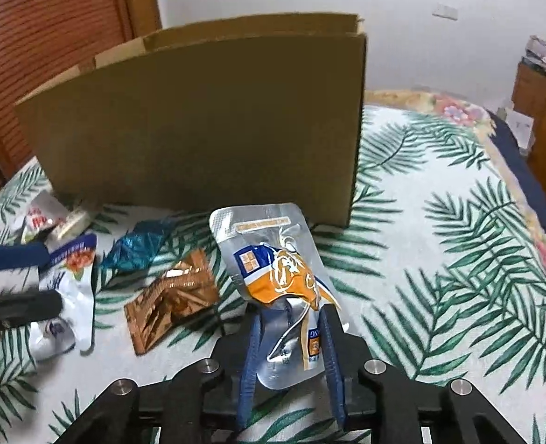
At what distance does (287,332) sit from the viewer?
0.112 m

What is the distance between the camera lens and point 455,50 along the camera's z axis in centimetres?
135.2

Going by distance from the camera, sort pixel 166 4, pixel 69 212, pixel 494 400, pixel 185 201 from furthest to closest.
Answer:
pixel 166 4
pixel 69 212
pixel 185 201
pixel 494 400

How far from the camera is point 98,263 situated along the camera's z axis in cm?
18.7

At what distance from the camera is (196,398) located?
6.4 centimetres

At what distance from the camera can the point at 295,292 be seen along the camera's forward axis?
116 millimetres

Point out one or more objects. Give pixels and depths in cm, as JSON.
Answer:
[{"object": "silver-and-orange pouch", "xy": [278, 263], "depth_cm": 11.9}]

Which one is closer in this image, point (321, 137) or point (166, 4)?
point (321, 137)

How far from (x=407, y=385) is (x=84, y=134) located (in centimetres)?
24.4

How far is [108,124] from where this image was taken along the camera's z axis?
0.550 ft

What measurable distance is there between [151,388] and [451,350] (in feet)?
0.464

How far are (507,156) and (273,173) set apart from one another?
0.988 metres

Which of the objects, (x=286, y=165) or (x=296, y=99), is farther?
(x=286, y=165)

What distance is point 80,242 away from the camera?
179 millimetres

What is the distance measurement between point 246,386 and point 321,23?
355 mm

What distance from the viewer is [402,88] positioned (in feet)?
5.530

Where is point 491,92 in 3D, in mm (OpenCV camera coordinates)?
(1515, -950, 1436)

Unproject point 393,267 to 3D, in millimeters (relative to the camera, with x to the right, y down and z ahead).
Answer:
(73, 27, 163)
